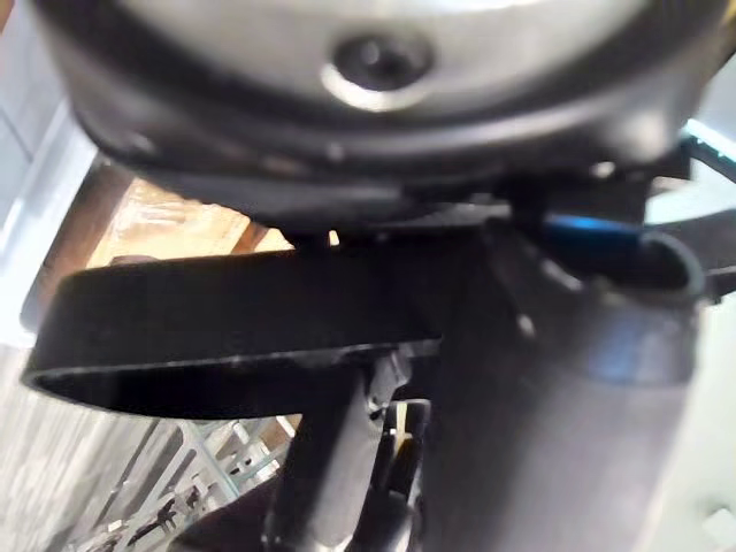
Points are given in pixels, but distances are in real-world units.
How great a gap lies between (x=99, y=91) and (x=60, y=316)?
7.5cm

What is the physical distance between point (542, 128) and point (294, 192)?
0.041 m

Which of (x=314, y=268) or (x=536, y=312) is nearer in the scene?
(x=536, y=312)

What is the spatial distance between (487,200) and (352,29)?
3.3cm

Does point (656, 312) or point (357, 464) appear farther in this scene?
point (357, 464)

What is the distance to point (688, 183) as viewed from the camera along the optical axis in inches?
2.24

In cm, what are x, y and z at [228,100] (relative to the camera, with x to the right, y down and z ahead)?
(-2.2, -2.8, 4.9)

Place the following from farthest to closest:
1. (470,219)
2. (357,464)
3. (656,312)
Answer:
1. (357,464)
2. (470,219)
3. (656,312)

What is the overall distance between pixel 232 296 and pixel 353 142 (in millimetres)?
58

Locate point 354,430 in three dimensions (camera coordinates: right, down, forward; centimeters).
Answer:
(-0.8, 3.8, 9.5)

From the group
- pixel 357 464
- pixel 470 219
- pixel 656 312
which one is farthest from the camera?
pixel 357 464

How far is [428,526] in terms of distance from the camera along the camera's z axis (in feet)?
0.226

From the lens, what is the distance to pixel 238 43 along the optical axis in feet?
0.146

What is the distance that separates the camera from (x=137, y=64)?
0.046 m

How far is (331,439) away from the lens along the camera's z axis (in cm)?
9.3

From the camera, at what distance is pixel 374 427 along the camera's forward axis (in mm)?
99

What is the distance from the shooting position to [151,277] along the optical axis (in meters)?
0.096

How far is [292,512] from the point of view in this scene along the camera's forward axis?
9.4 centimetres

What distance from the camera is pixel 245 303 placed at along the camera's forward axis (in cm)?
9.1

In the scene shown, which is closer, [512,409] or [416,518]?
[512,409]

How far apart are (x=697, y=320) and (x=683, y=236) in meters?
0.080

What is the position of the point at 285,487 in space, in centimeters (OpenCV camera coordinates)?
(-2.7, 5.4, 9.6)

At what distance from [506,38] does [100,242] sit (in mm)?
423
